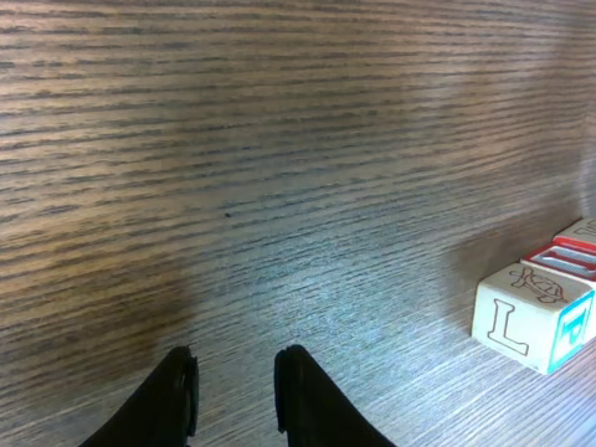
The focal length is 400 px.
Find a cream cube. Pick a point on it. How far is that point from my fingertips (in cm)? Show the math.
Where the fingertips would meet: at (237, 367), depth ≈ 9.5 cm
Cream cube: at (534, 303), depth ≈ 15.3 cm
Ahead = object depth − fingertip depth = 15.3 − 9.5 = 5.8 cm
Right of the fingertips ≈ 11.4 cm
Down from the fingertips ≈ -0.3 cm
Total distance = √(ahead² + right² + down²) = √(5.8² + 11.4² + (-0.3)²) = 12.8 cm
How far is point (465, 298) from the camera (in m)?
0.17
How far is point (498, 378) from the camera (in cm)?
20.8
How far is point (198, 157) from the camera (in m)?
0.09
